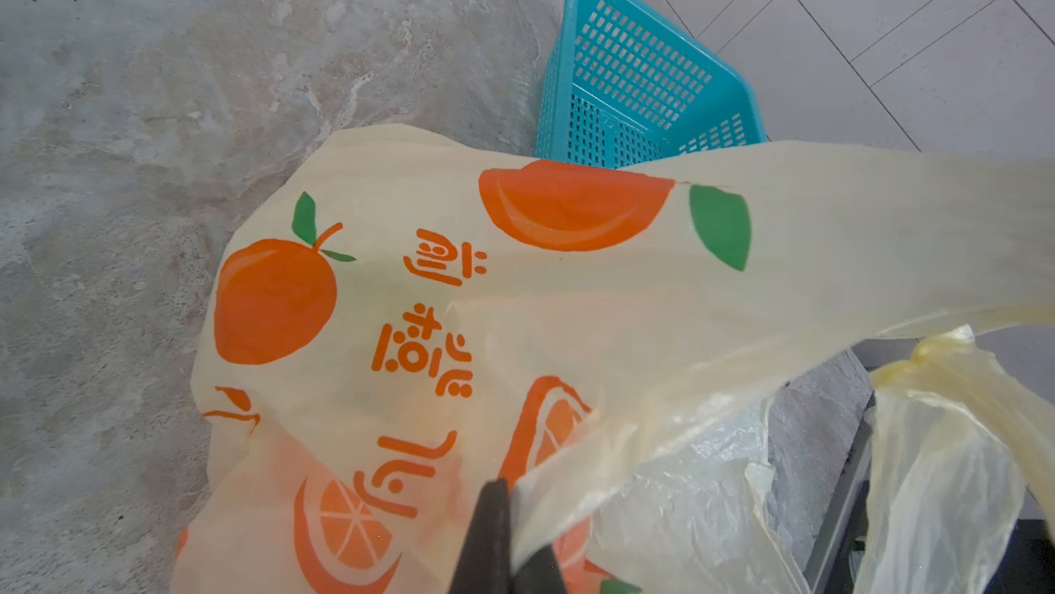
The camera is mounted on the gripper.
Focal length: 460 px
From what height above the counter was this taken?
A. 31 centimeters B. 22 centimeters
A
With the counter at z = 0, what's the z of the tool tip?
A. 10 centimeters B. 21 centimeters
B
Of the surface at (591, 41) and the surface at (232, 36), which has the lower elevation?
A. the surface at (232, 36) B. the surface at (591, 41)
A
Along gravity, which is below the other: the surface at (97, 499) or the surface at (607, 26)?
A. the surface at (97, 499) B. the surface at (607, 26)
A
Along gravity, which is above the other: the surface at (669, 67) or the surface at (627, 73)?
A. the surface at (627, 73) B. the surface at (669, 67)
B
